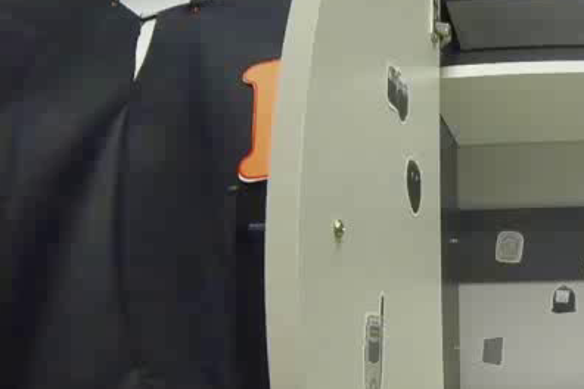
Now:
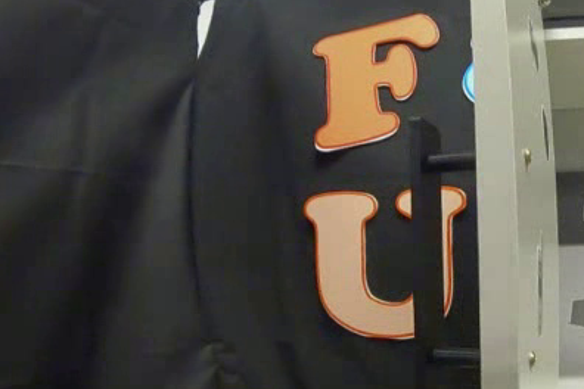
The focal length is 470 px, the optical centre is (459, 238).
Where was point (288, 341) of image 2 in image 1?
[214, 367]
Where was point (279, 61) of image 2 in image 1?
[212, 86]
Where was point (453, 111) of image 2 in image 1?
hidden
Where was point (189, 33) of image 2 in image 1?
[127, 55]
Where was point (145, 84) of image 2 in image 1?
[81, 107]
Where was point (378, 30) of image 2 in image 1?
hidden
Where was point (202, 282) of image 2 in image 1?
[131, 307]
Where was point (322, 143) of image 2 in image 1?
[245, 173]
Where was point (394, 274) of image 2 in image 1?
hidden
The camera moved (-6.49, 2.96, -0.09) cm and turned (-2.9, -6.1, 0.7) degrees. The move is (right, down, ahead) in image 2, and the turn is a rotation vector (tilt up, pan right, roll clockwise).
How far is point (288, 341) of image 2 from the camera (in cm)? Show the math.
Match in image 1: (214, 367)
Lens distortion: too large to triangulate
Depth by eye: about 101.5 cm
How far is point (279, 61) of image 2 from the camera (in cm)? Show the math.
Match in image 1: (212, 86)
Lens distortion: too large to triangulate
Depth by eye: about 103.5 cm
